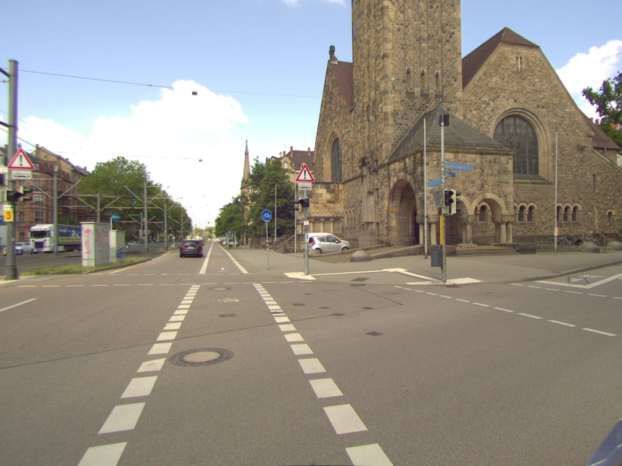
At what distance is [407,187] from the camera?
29.3 metres

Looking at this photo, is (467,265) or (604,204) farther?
(604,204)

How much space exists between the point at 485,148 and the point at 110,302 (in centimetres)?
2386

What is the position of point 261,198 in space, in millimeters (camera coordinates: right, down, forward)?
(-6648, -4494, 51903)

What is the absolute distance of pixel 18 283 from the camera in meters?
13.0

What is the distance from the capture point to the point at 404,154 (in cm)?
2644

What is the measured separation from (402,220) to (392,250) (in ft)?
21.7

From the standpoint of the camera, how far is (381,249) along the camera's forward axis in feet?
91.1

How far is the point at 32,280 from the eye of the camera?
13.6 metres

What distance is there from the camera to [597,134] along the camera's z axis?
4338 centimetres

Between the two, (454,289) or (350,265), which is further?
(350,265)

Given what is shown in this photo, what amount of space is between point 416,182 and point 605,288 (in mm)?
15097

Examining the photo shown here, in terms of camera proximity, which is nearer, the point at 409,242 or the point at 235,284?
the point at 235,284

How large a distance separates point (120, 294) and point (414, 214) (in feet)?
78.7

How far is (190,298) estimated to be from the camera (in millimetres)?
9959

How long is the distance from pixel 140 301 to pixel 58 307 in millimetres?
1649

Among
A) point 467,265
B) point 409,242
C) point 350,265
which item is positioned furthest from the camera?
point 409,242

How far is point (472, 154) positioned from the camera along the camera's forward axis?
2512cm

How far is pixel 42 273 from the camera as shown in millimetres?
16056

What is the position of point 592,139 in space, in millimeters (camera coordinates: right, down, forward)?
(27464, -8779, 36654)

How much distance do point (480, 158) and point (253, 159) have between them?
134ft

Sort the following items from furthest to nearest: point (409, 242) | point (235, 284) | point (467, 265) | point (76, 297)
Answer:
point (409, 242) > point (467, 265) > point (235, 284) > point (76, 297)

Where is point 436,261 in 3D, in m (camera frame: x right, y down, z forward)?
(4.42, 0.98, 13.41)
